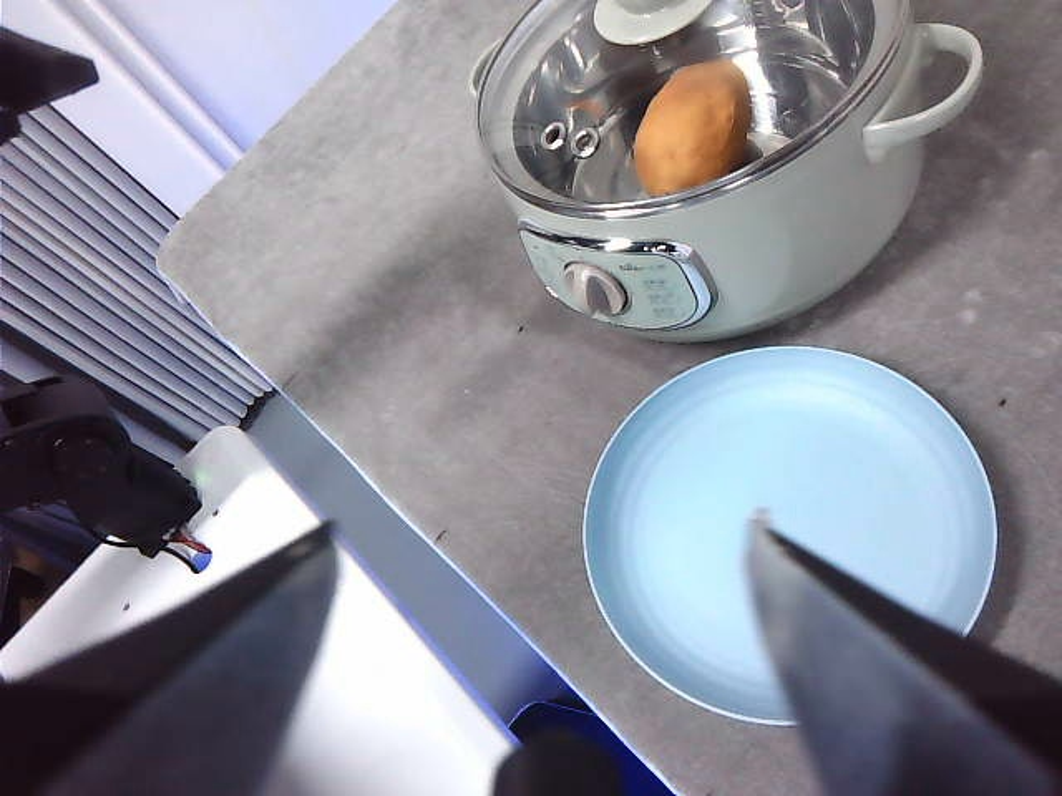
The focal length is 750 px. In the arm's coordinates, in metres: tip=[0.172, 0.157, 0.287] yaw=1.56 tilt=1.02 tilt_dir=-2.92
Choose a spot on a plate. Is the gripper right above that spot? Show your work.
Plate: at (797, 531)
Going straight down, the gripper lands at: (746, 778)
Offset right in the picture ≈ 0.045 m
Offset up in the picture ≈ 0.112 m
Picture right, in the arm's axes = (cos(yaw), sin(yaw)) = (cos(1.56), sin(1.56)) = (0.011, 1.000)
Picture up, in the arm's axes = (-sin(yaw), cos(yaw)) = (-1.000, 0.011)
Move = offset right × picture right + offset up × picture up = 0.045 × (0.011, 1.000) + 0.112 × (-1.000, 0.011) = (-0.112, 0.046) m
New position = tip + move = (0.172, 0.157) + (-0.112, 0.046) = (0.060, 0.203) m
Length of the move = √((-0.112)² + 0.046²) = 0.121 m
Lined up (within 0.02 m)? 0.121 ≥ 0.02, so no
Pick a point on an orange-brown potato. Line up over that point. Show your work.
Orange-brown potato: at (696, 125)
Going straight down, the gripper lands at: (746, 778)
Offset right in the picture ≈ 0.035 m (measured parallel to the ground, though from here the point appears left of the landing spot)
Offset up in the picture ≈ 0.319 m
Picture right, in the arm's axes = (cos(yaw), sin(yaw)) = (cos(1.56), sin(1.56)) = (0.011, 1.000)
Picture up, in the arm's axes = (-sin(yaw), cos(yaw)) = (-1.000, 0.011)
Move = offset right × picture right + offset up × picture up = 0.035 × (0.011, 1.000) + 0.319 × (-1.000, 0.011) = (-0.319, 0.039) m
New position = tip + move = (0.172, 0.157) + (-0.319, 0.039) = (-0.147, 0.196) m
Length of the move = √((-0.319)² + 0.039²) = 0.321 m
Already lined up (within 0.02 m)? 0.321 ≥ 0.02, so no
